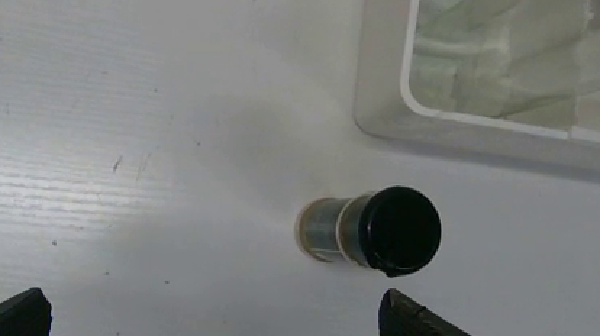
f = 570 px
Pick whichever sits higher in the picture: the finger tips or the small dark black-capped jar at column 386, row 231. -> The small dark black-capped jar at column 386, row 231
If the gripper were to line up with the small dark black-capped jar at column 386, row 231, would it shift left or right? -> Right
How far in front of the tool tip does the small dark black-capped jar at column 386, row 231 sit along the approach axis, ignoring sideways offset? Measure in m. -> About 0.082m
